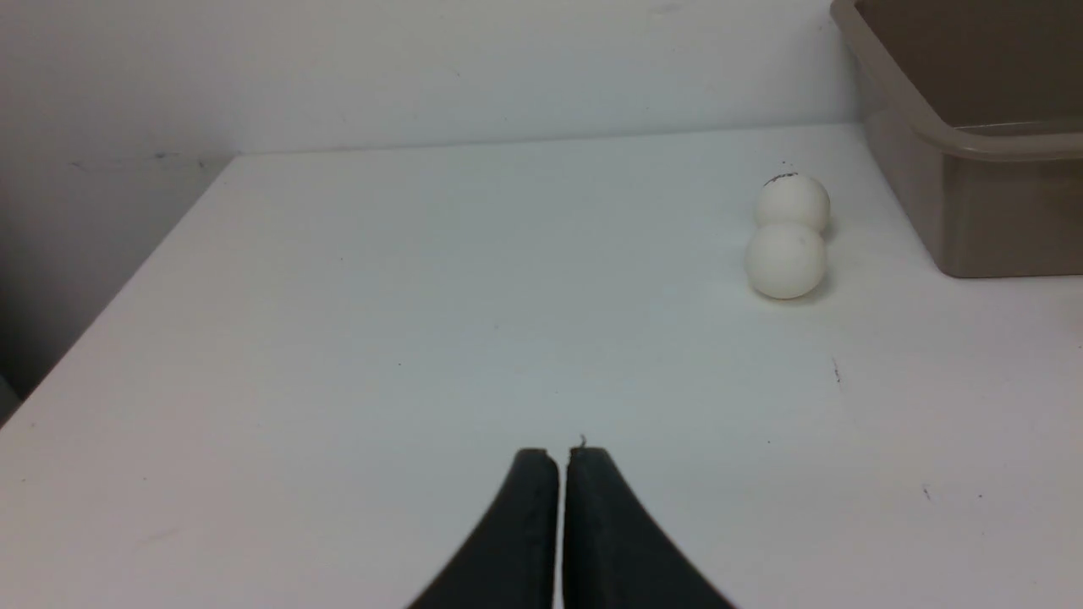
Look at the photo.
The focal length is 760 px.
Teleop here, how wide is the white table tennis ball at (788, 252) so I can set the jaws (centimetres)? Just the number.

3.9

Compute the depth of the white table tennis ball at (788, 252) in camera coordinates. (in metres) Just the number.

0.378

